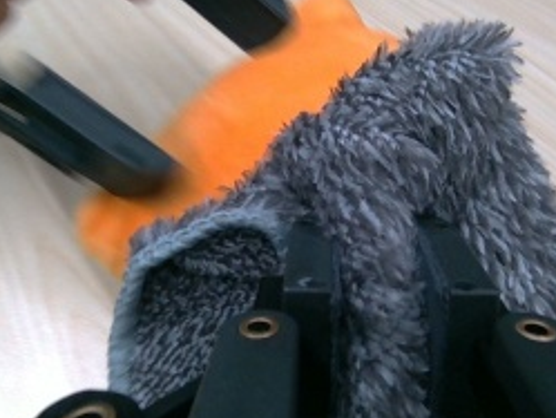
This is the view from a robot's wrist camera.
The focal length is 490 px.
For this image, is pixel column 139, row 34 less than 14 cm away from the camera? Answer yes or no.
No
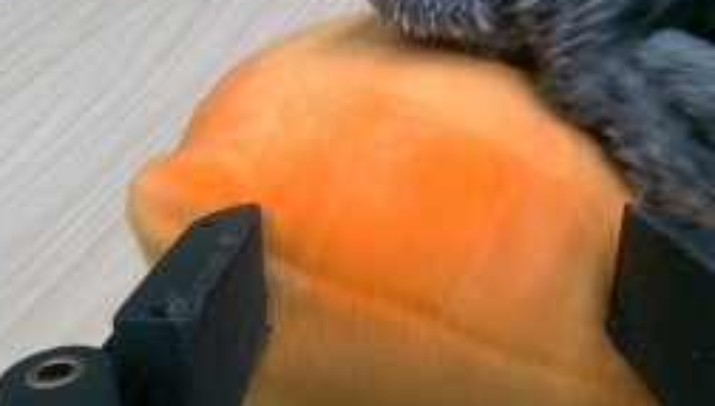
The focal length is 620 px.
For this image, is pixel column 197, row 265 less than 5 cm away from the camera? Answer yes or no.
No
